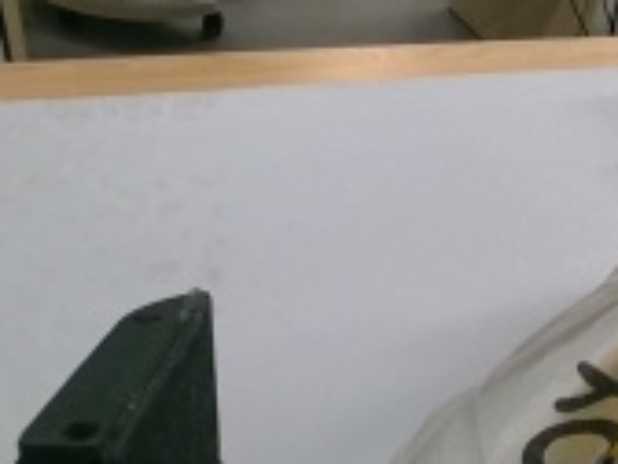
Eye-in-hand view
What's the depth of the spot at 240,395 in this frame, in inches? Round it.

11 in

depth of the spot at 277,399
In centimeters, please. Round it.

28 cm

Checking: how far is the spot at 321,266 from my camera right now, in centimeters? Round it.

34 cm

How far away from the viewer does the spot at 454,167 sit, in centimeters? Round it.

41 cm

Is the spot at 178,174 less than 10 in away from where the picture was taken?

no

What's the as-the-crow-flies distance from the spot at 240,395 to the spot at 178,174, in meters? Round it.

0.14 m

